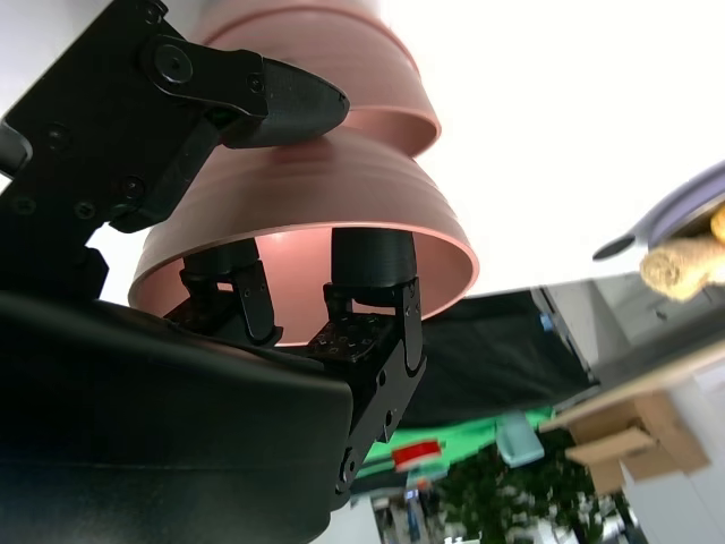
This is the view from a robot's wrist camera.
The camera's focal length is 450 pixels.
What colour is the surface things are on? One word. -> White
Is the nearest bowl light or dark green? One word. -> Pink
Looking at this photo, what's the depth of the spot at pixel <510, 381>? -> 93.9 cm
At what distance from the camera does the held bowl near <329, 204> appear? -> 11.7 cm
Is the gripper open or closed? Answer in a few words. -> Partly closed, around a bowl's side
